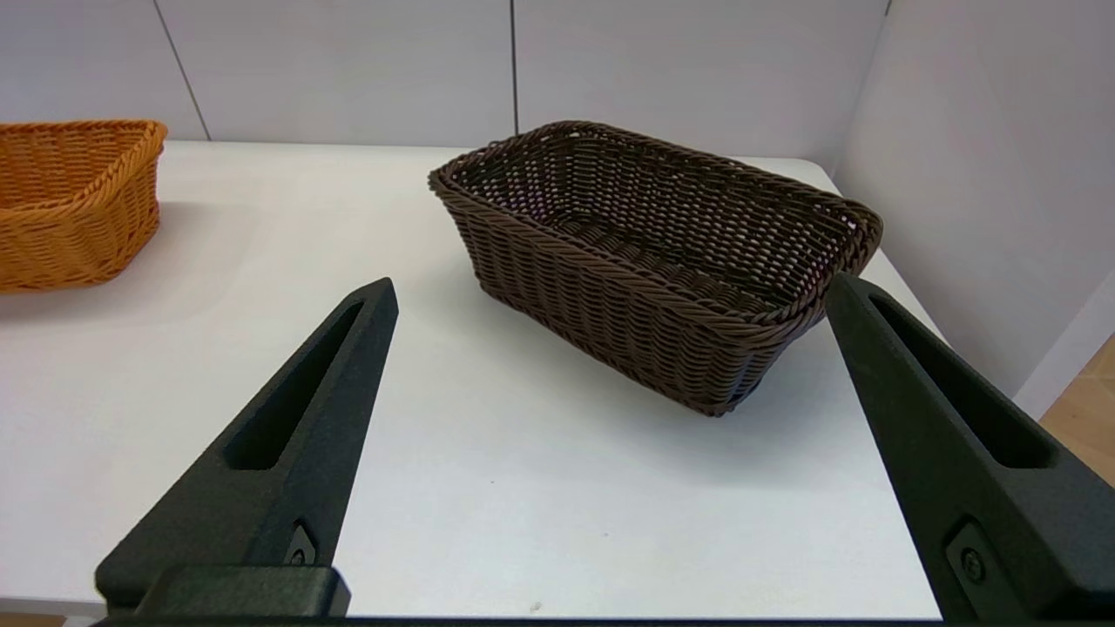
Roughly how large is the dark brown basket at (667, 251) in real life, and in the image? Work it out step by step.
Real span ≈ 27.1 cm
Opposite edges: (429, 181), (817, 321)
Span in pixels = √((817 − 429)² + (321 − 181)²) = 412 px
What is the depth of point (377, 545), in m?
0.281
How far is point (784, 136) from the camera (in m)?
0.646
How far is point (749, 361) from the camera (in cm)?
30.2
